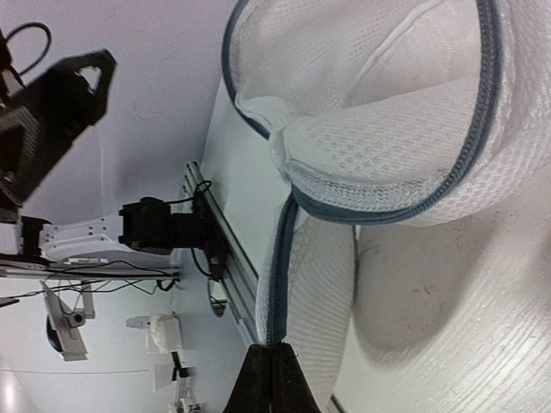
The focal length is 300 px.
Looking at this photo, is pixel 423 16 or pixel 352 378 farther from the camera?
pixel 352 378

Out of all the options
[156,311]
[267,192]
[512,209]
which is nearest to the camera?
[512,209]

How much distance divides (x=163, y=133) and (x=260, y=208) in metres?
0.333

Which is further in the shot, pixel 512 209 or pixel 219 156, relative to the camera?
pixel 219 156

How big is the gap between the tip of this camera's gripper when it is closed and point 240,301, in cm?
32.1

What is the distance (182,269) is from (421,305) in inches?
26.13

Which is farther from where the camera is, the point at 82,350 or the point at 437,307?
the point at 82,350

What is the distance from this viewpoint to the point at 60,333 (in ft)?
1.679

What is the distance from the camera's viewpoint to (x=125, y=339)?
1259mm

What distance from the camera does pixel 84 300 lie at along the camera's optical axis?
687 mm

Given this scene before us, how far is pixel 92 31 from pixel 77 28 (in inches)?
1.21

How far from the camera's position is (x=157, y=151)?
23.74 inches

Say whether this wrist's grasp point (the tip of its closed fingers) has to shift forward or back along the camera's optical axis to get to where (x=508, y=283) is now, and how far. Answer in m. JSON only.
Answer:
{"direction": "forward", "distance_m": 0.029}

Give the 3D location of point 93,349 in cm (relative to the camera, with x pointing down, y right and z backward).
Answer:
(73.1, -90.3, -121.4)

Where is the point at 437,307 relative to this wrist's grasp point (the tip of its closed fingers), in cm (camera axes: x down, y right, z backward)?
(1.4, 10.8, -6.9)

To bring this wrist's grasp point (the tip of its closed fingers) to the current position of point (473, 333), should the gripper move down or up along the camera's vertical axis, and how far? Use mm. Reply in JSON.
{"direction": "down", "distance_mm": 24}

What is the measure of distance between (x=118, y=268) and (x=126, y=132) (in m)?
0.351

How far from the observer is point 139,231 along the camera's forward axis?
1.440ft

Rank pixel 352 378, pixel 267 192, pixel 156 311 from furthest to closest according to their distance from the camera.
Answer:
pixel 156 311 → pixel 267 192 → pixel 352 378

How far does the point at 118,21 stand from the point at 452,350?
0.658 meters

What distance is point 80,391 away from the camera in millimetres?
1335

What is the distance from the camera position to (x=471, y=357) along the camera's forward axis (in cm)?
13.5

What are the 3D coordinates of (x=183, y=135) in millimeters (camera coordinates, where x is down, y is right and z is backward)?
(-155, -186, -611)

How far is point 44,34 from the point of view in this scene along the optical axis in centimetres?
37.6

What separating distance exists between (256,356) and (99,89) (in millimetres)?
213

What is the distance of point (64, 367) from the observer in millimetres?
1195

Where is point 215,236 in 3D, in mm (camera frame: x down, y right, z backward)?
(48, -90, -488)
